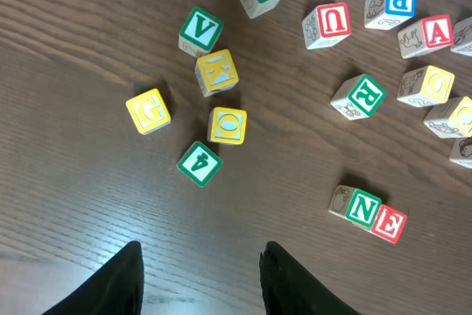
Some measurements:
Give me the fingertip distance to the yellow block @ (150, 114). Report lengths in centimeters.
About 16.9 cm.

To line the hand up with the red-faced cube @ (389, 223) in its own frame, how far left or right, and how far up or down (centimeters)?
Right by 18.0 cm / down by 10.1 cm.

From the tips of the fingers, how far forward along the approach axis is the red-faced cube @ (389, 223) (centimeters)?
About 14.2 cm.

